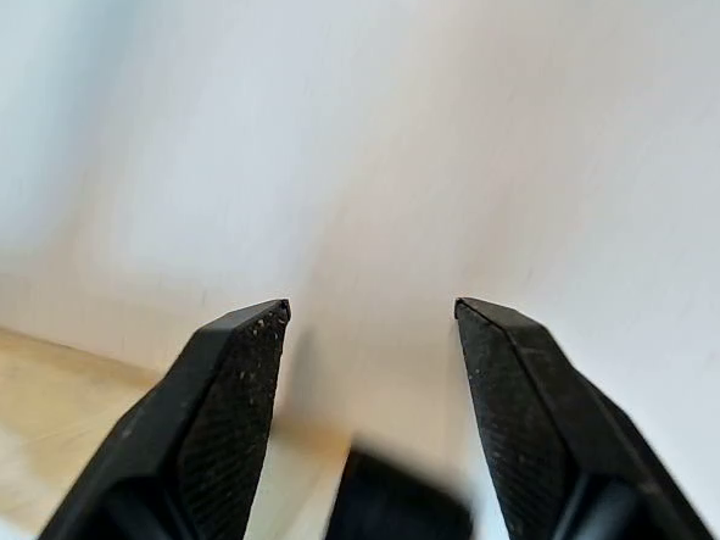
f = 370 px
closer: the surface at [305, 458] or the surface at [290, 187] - the surface at [305, 458]
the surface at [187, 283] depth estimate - 12 cm
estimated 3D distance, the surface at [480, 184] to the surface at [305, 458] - 9 cm
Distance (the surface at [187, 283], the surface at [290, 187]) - 5 cm
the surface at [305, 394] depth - 10 cm
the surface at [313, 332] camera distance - 11 cm
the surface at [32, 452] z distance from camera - 11 cm
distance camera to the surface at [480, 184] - 11 cm
